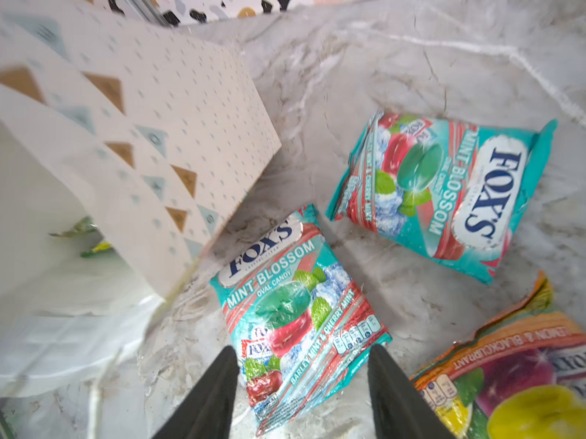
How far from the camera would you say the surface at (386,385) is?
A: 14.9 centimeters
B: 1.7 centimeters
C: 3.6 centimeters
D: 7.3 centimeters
D: 7.3 centimeters
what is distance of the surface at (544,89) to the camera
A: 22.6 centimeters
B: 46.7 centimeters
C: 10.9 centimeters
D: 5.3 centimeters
A: 22.6 centimeters
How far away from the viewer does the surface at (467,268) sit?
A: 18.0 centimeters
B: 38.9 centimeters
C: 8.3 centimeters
A: 18.0 centimeters
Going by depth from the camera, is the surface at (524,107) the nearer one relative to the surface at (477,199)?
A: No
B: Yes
A: No
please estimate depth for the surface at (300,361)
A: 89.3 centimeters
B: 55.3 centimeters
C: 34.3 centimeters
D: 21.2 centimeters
D: 21.2 centimeters
